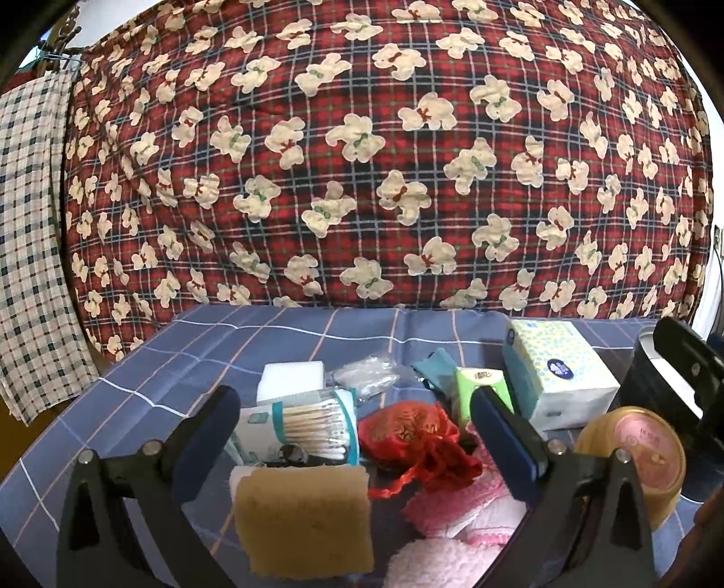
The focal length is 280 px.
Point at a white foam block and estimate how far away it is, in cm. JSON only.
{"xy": [292, 378], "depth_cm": 23.5}
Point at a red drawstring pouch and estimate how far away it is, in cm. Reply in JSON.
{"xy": [412, 434], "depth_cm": 15.9}
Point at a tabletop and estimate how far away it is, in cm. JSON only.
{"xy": [190, 348], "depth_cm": 32.9}
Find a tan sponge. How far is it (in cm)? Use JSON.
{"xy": [303, 520], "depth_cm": 9.3}
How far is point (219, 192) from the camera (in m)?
0.366
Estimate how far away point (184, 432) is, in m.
0.069
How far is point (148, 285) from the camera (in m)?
0.494
